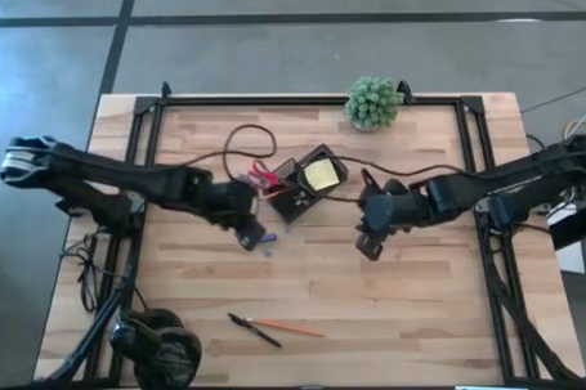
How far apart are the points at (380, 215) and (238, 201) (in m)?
0.25
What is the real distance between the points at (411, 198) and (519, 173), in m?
0.18
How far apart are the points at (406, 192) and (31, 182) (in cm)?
70.8
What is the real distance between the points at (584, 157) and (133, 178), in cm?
75.7
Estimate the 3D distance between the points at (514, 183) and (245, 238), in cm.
48.8
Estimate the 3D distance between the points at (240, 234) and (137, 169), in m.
0.23
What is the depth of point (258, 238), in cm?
79.6
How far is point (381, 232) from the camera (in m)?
0.83
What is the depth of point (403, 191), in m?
0.89
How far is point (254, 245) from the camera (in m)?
0.80
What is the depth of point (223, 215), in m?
0.80
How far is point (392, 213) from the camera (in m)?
0.70
